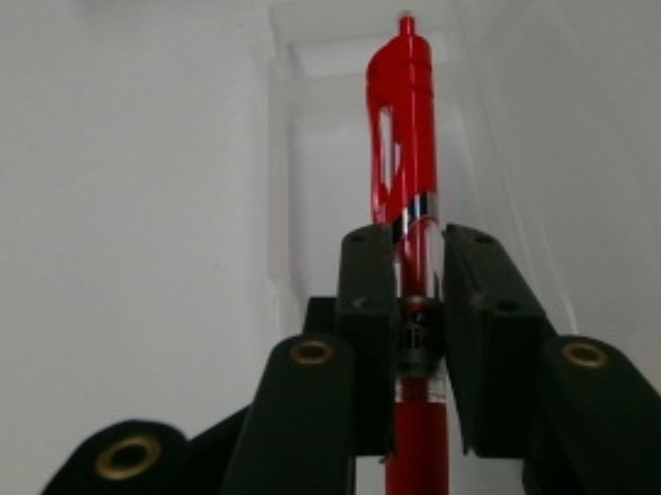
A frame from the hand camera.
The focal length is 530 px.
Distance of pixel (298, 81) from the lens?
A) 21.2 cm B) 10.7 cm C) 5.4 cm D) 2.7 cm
A) 21.2 cm
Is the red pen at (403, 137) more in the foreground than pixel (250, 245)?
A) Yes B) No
A) Yes
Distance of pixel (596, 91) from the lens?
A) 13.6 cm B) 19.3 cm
B) 19.3 cm
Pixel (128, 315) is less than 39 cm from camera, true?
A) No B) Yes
B) Yes
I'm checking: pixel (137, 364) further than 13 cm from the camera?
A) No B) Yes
B) Yes
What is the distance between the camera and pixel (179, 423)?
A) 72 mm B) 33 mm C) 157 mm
C) 157 mm
